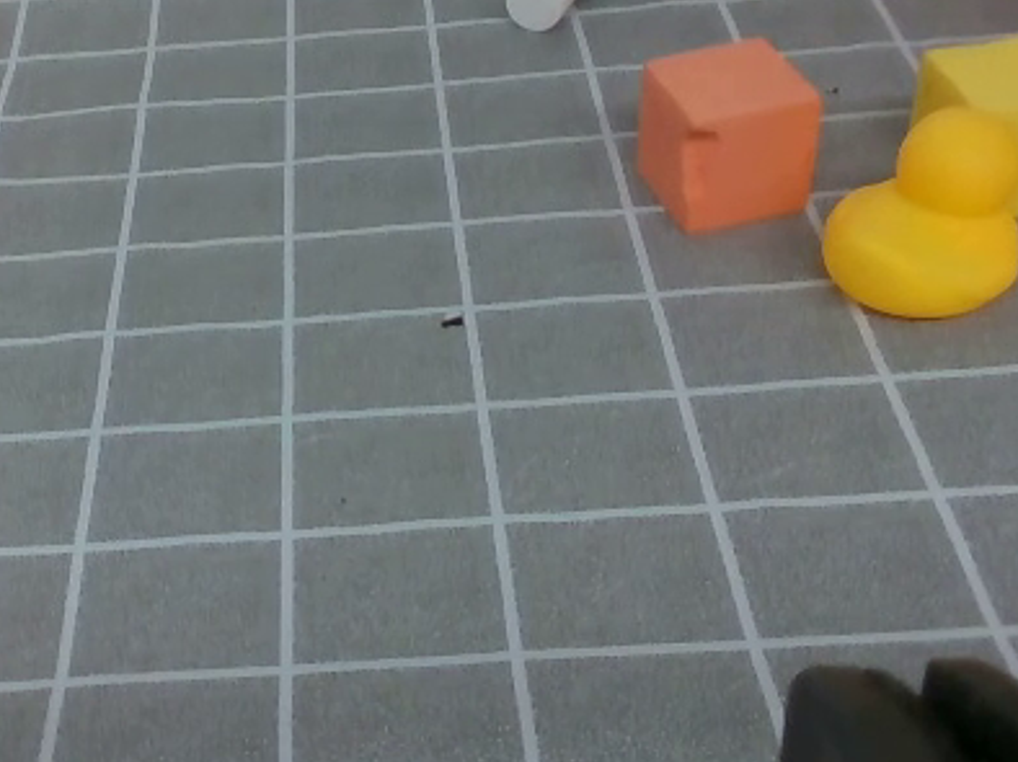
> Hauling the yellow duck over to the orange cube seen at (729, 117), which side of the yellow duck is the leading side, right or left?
Left.
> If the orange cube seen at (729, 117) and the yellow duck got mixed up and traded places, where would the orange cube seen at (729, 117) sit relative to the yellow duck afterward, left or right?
Right.
